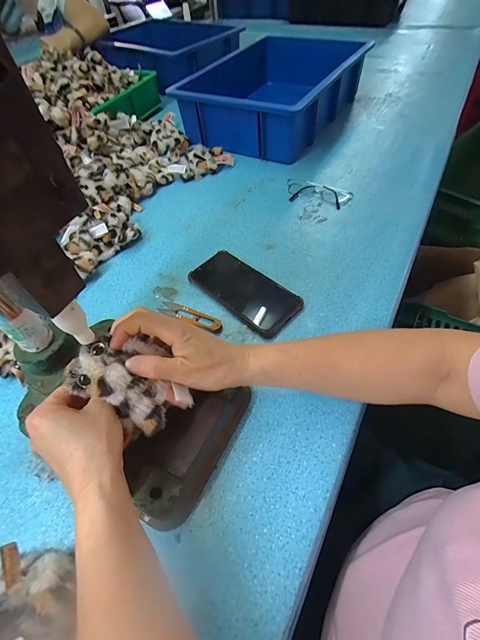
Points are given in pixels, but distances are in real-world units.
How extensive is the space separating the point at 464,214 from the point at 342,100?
0.58m

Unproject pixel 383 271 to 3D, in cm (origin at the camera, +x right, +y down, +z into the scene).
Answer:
(21.0, -7.2, 46.1)

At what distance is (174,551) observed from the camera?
0.923 feet

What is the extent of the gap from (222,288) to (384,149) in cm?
50.8

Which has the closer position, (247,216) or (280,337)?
(280,337)

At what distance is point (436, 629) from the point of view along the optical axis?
0.629 ft

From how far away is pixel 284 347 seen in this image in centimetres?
30.5

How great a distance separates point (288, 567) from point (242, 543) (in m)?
0.04

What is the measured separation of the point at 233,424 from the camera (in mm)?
335

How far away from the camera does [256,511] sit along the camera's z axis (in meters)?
0.29

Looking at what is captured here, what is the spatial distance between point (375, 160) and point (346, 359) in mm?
542

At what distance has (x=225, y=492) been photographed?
0.31 metres

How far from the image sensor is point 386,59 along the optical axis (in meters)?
1.02

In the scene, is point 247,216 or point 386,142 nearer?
point 247,216

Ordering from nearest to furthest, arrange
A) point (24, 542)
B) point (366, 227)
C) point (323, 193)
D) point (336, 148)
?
point (24, 542) < point (366, 227) < point (323, 193) < point (336, 148)

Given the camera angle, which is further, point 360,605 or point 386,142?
point 386,142

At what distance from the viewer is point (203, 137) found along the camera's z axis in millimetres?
718

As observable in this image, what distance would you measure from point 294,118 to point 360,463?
1.963 ft

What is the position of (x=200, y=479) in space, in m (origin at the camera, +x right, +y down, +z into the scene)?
(-0.038, 0.154, 0.303)

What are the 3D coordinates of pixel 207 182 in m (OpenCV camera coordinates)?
(-0.066, -0.280, 0.641)

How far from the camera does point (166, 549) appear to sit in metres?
0.28

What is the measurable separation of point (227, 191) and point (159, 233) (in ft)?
0.55

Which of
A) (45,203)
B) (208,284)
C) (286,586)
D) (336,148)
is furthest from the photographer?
(336,148)
